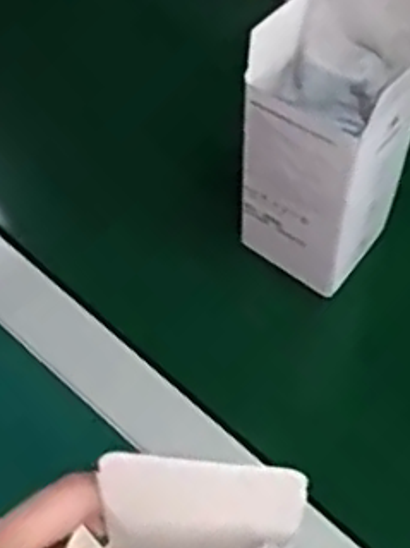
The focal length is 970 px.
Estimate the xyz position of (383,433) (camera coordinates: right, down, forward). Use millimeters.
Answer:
(149, 132, 828)

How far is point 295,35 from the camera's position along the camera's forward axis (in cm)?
53.0

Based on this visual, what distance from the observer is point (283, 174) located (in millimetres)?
576

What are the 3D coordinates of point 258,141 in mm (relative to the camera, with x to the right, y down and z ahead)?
(31, -78, 571)

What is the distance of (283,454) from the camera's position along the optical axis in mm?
853

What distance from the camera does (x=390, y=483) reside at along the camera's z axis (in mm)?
827

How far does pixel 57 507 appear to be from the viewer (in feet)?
1.16

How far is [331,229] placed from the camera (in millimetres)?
578

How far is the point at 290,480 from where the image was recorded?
32.6cm

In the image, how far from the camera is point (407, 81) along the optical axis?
1.662 feet

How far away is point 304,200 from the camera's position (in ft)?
1.89
